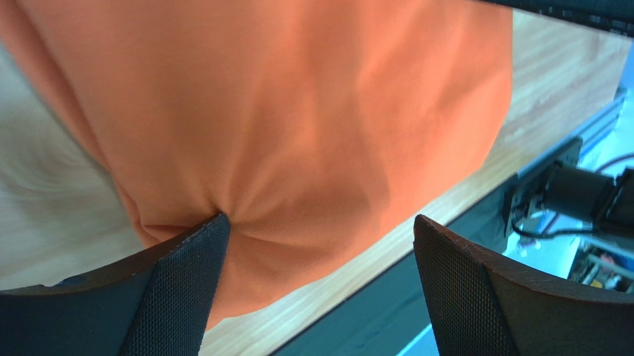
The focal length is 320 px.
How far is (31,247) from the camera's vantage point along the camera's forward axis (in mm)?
115

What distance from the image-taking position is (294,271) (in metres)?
0.170

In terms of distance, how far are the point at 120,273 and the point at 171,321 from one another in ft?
0.077

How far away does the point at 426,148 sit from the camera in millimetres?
204

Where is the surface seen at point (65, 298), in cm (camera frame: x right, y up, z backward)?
(-4.5, -2.1, -5.6)

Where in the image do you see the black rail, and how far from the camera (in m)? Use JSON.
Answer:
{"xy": [390, 290], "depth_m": 0.278}

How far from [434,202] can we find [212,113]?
21.0 cm

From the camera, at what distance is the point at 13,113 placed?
101 millimetres

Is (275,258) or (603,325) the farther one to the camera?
(275,258)

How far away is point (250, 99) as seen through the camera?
13.5 cm

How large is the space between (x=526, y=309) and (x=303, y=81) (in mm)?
120

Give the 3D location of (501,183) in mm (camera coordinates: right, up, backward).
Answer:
(198, -2, -351)

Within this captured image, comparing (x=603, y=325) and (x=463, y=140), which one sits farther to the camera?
(x=463, y=140)

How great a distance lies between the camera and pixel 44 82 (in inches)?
4.00

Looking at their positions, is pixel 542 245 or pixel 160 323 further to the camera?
pixel 542 245

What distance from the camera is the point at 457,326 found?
101 mm

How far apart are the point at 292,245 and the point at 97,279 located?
0.098 meters

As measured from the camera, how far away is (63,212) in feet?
0.384
